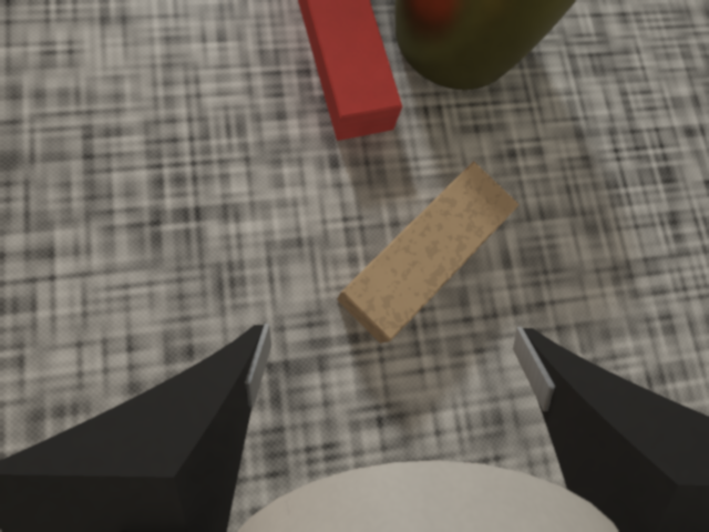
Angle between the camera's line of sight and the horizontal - 77°
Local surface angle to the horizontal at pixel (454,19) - 87°
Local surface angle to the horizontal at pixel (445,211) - 0°
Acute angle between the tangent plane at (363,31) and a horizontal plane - 0°
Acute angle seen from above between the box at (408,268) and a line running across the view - 45°
